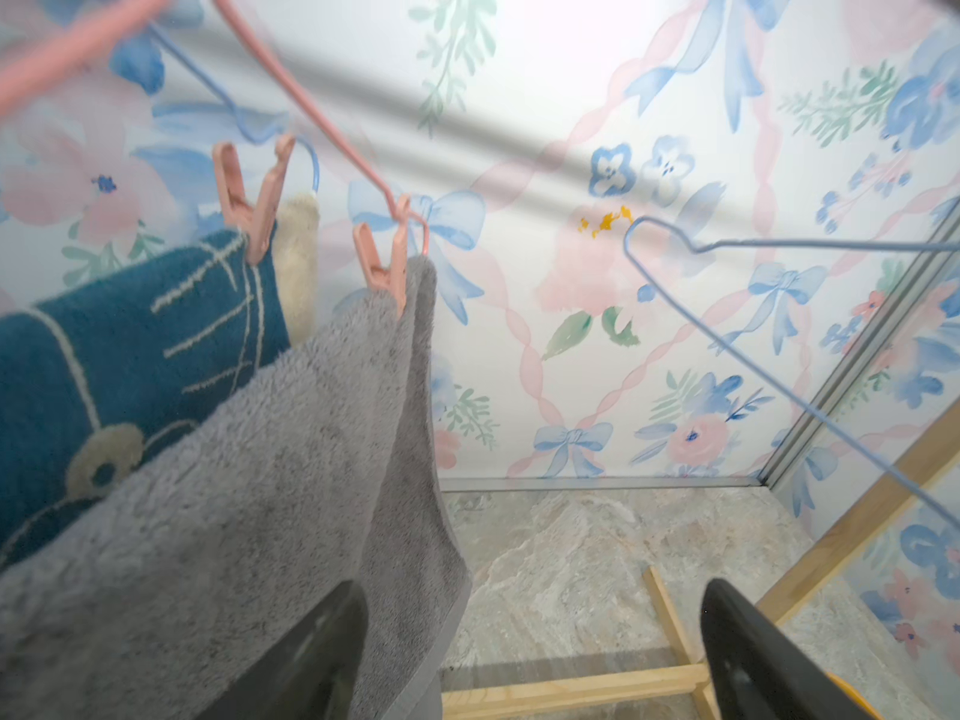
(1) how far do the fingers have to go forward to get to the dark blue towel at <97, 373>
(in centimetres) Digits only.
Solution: 7.0
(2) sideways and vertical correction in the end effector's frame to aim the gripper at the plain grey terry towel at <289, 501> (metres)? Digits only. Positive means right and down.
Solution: (-0.103, 0.036)
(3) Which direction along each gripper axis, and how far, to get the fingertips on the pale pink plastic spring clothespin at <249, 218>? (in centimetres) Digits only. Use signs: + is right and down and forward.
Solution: (-15.4, -5.7, 16.6)
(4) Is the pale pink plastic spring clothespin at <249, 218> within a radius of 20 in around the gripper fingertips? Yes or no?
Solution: yes
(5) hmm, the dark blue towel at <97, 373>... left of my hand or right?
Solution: left
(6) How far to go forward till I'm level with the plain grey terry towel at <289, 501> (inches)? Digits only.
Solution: 2.6
